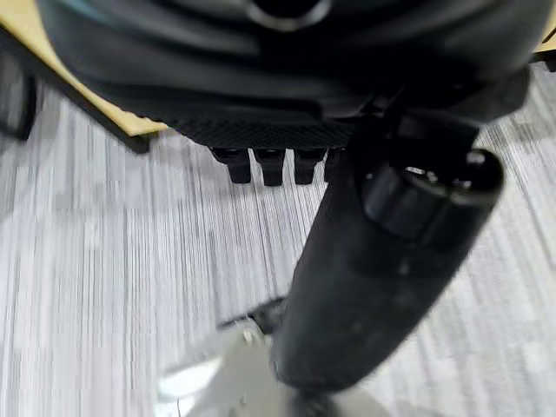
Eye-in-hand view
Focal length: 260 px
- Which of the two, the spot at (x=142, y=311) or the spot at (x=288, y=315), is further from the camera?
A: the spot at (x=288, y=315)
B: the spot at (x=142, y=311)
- B
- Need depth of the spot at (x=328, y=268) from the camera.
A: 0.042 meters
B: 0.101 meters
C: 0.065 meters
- C
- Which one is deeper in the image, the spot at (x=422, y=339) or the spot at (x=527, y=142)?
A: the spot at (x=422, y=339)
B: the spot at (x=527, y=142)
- B
